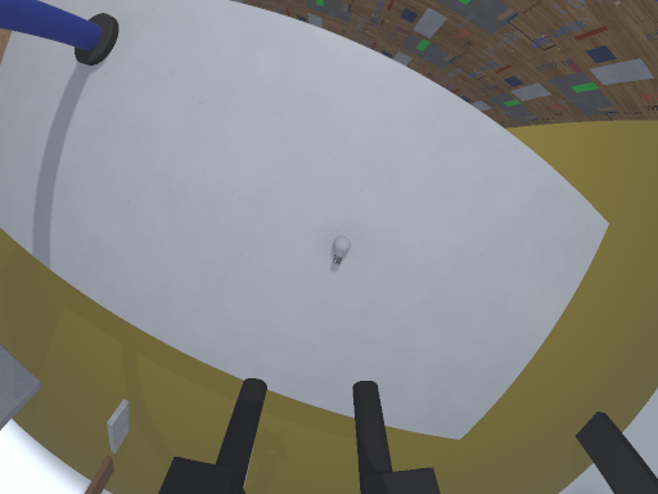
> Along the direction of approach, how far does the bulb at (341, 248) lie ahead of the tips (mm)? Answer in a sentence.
The approach depth from the fingertips to the bulb at (341, 248) is about 260 millimeters.
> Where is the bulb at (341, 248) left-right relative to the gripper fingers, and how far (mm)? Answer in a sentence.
The left/right gap between the gripper fingers and the bulb at (341, 248) measures 22 millimeters right.
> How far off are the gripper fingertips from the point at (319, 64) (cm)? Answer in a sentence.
Distance from the claw tips to the point at (319, 64) is estimated at 36.0 centimeters.
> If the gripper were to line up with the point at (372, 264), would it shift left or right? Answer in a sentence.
With the gripper as reference, the point at (372, 264) sits to the right.
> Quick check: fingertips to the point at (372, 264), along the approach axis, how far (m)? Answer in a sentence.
In the pointing direction, the distance still to close between the jaws and the point at (372, 264) is 0.283 meters.
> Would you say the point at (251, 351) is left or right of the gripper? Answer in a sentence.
In the photo, the point at (251, 351) is found to the left of the gripper.
